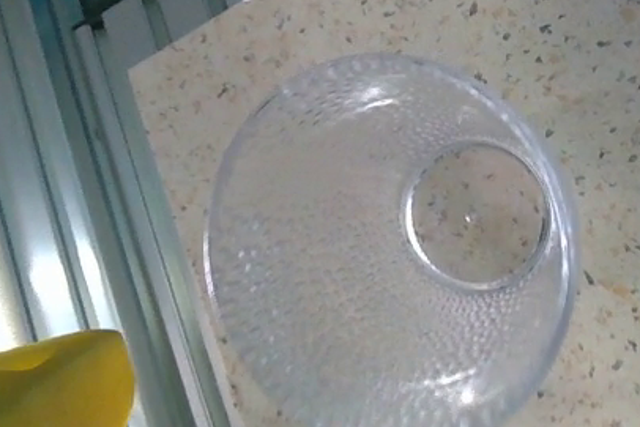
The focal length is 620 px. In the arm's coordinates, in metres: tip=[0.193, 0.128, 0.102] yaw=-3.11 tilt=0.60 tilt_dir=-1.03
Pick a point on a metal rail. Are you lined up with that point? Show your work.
Metal rail: pixel (90, 158)
Going straight down, the gripper lands at: (512, 276)
Error right in the picture ~ -0.172 m
Error up in the picture ~ 0.034 m
Picture right, in the arm's axes = (cos(yaw), sin(yaw)) = (cos(-3.11), sin(-3.11)) = (-1.000, -0.032)
Picture up, in the arm's axes = (-sin(yaw), cos(yaw)) = (0.032, -1.000)
Move = error right * picture right + error up * picture up = -0.172 * (-1.000, -0.032) + 0.034 * (0.032, -1.000) = (0.173, -0.028) m
Target = tip + move = (0.193, 0.128) + (0.173, -0.028) = (0.366, 0.100) m
Length of the move = sqrt(0.173**2 + (-0.028)**2) = 0.175 m
Lined up (within 0.02 m)? 0.175 >= 0.02, so no
